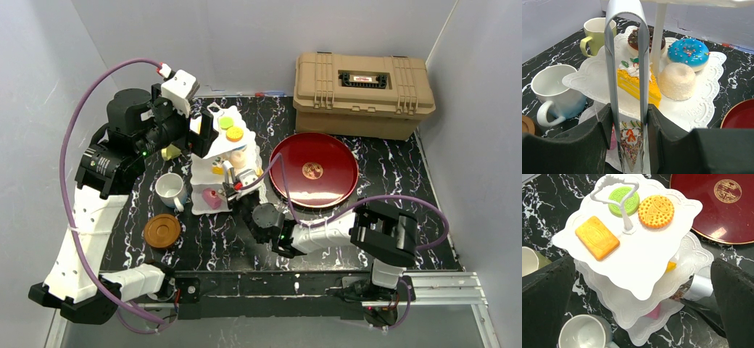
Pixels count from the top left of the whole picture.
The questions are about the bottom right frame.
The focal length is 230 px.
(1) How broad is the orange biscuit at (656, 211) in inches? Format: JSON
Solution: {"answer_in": 1.8}
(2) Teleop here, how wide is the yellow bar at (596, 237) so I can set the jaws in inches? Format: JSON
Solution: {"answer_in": 1.4}
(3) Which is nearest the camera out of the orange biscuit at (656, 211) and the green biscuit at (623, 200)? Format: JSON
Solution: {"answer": "green biscuit"}
